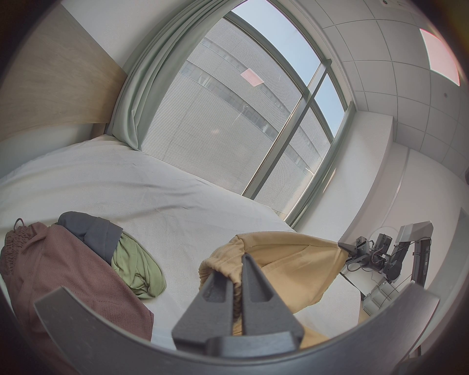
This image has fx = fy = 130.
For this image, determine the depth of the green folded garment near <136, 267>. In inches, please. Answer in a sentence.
Seen from the camera, the green folded garment near <136, 267> lies at a depth of 7.2 inches.
